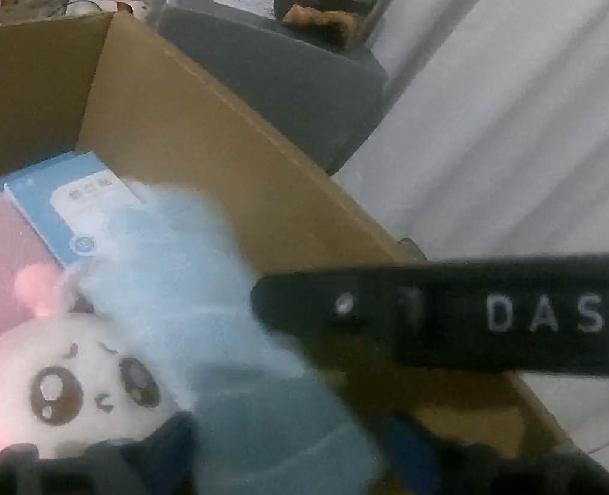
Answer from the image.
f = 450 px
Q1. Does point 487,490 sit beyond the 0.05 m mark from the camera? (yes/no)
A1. Yes.

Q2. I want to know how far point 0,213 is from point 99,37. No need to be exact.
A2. Measured point to point, point 0,213 and point 99,37 are 0.12 m apart.

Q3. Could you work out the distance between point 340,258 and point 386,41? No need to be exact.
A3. Taking depth into account, point 340,258 and point 386,41 are 1.01 m apart.

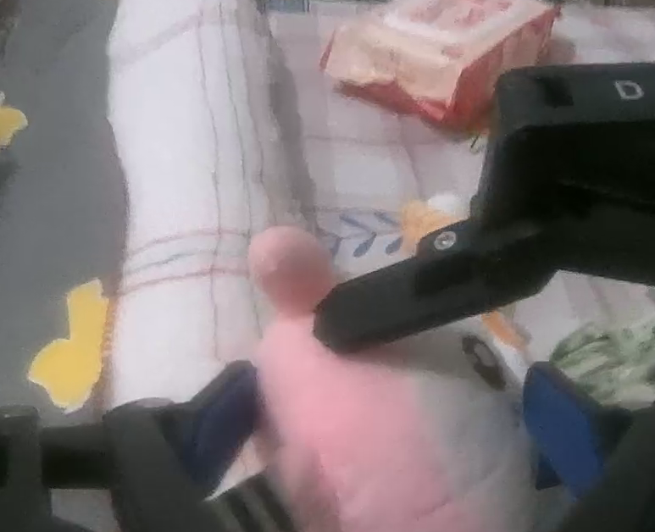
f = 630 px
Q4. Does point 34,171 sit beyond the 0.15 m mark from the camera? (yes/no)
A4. Yes.

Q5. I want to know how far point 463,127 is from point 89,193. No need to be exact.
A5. Measured point to point, point 463,127 and point 89,193 are 0.25 m apart.

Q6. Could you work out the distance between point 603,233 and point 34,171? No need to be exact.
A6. Taking depth into account, point 603,233 and point 34,171 are 0.34 m apart.

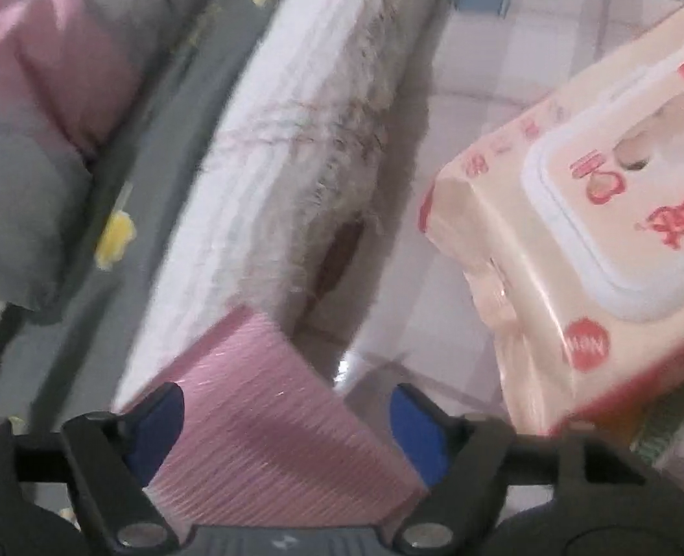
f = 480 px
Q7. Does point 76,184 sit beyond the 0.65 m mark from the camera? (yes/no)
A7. No.

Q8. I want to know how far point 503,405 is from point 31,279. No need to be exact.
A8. Measured point to point, point 503,405 and point 31,279 are 0.41 m apart.

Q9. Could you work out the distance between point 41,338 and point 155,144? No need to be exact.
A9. Taking depth into account, point 41,338 and point 155,144 are 0.21 m apart.

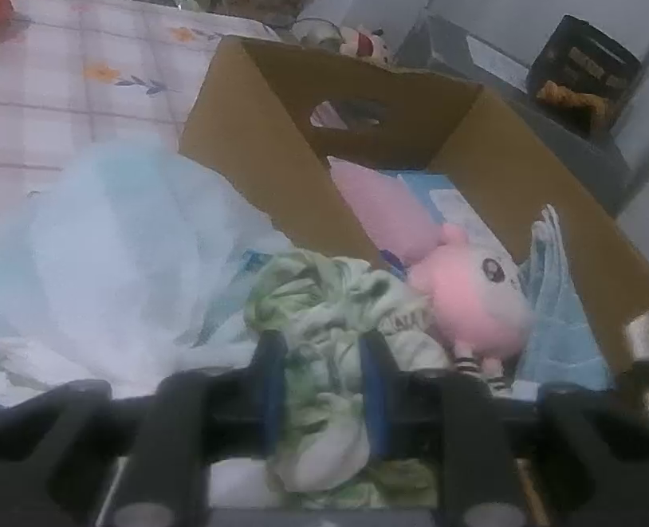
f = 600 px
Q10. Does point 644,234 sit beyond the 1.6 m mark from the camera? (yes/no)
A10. No.

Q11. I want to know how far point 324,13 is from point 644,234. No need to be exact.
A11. Measured point to point, point 324,13 and point 644,234 are 1.14 m apart.

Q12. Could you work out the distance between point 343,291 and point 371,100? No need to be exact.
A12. Taking depth into account, point 343,291 and point 371,100 are 0.35 m apart.

